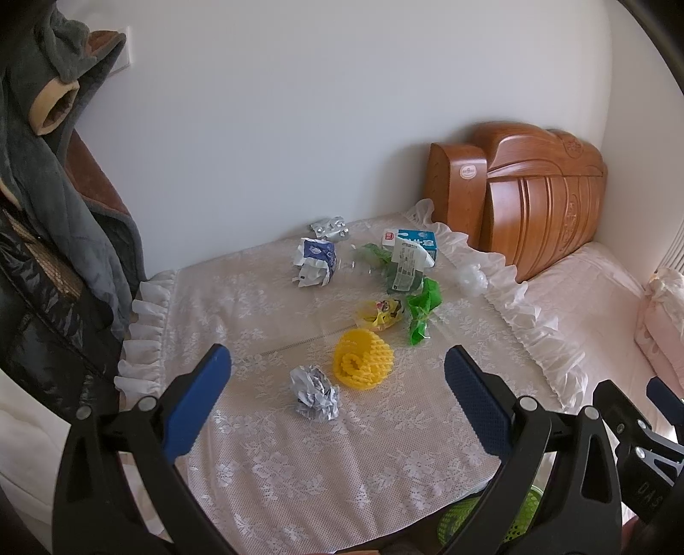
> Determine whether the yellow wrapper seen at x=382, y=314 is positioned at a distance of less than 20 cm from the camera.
no
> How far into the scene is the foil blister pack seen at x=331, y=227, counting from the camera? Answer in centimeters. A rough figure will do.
Its depth is about 57 cm.
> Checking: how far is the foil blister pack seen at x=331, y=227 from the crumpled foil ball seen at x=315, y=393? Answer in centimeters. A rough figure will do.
approx 38 cm
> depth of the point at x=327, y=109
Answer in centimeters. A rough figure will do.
The camera is 46 cm from the point at x=327, y=109.
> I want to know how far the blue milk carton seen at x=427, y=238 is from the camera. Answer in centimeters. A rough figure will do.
It's 50 cm away.
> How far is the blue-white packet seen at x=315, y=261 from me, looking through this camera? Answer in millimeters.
Depth: 448 mm.
